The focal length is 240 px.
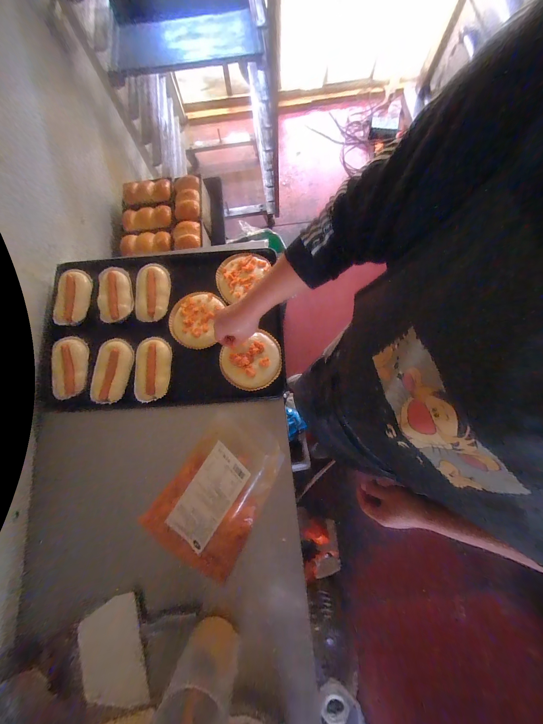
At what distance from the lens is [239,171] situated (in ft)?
6.32

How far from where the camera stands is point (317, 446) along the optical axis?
132.6 cm

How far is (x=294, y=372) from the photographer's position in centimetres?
148.4

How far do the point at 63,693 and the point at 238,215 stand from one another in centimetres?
202.2

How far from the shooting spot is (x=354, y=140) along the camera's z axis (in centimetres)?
186.8

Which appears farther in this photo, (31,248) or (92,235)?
(92,235)

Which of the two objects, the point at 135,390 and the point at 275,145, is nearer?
the point at 135,390

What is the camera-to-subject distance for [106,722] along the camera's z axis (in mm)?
456

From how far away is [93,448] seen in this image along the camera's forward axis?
0.60 m

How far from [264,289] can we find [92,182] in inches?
44.15

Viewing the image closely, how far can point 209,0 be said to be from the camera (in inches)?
39.16

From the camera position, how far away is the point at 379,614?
1.12 meters

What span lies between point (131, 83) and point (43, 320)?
41.68 inches

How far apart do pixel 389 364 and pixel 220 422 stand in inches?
16.62

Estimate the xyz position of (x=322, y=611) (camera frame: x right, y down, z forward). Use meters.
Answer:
(0.228, 1.123, 1.076)

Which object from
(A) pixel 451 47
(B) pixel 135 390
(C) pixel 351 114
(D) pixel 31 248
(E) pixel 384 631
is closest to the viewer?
(B) pixel 135 390

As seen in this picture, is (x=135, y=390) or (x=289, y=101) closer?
(x=135, y=390)

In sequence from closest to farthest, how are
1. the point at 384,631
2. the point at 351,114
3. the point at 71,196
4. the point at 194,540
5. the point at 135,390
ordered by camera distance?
the point at 194,540 → the point at 135,390 → the point at 71,196 → the point at 384,631 → the point at 351,114

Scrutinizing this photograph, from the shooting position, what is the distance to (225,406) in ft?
1.92

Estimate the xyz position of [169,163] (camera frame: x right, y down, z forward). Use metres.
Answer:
(-0.632, -1.236, 1.488)

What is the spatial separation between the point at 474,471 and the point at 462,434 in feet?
0.14

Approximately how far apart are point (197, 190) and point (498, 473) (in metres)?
1.15

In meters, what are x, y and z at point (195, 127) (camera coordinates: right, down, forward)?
(-0.633, -1.949, 1.988)
